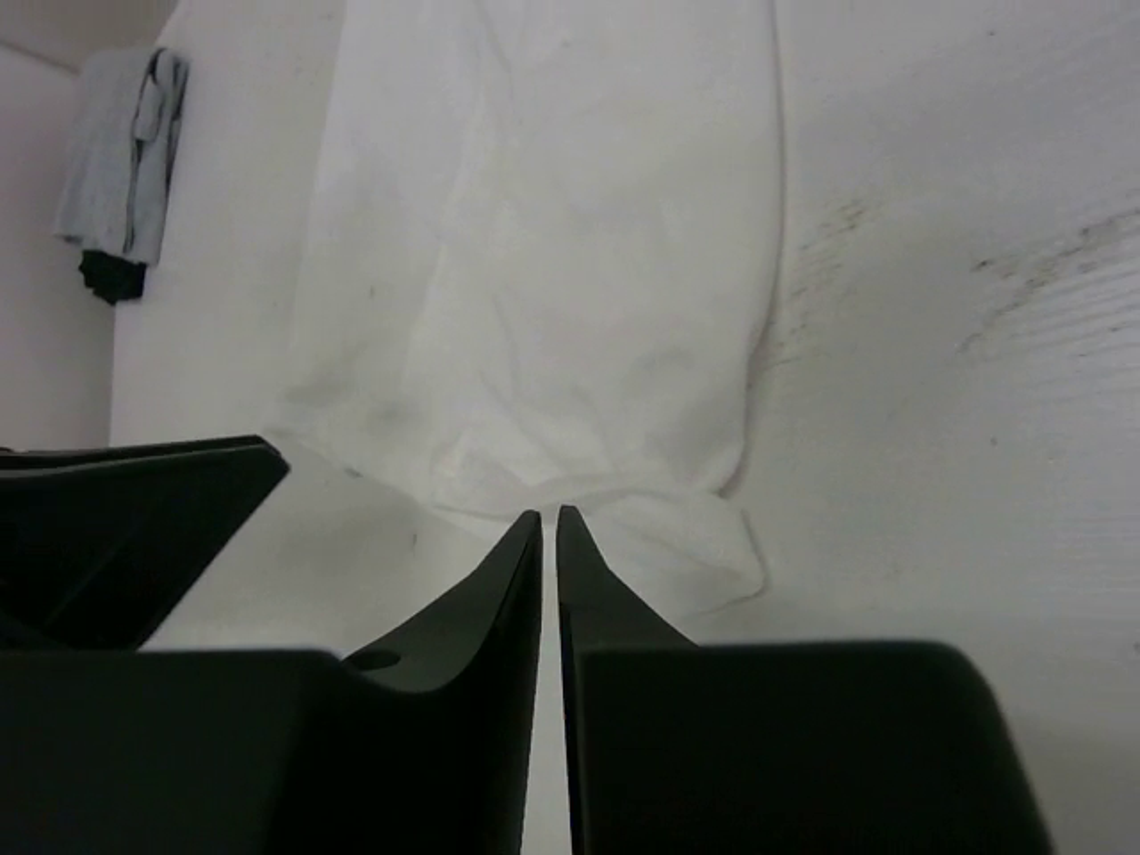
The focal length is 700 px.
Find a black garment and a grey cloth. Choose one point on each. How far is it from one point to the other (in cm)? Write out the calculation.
Black garment: pixel (116, 280), depth ≈ 65.9 cm
Grey cloth: pixel (125, 134), depth ≈ 60.5 cm
Difference in the image plane ≈ 12.4 cm
Depth difference = 65.9 − 60.5 = 5.4 cm
Straight-line distance = √(difference in the image plane² + depth difference²) = √(12.4² + 5.4²) = 13.5 cm
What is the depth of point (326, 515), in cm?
37.3
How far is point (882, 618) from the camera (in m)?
0.173
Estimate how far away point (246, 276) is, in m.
0.475
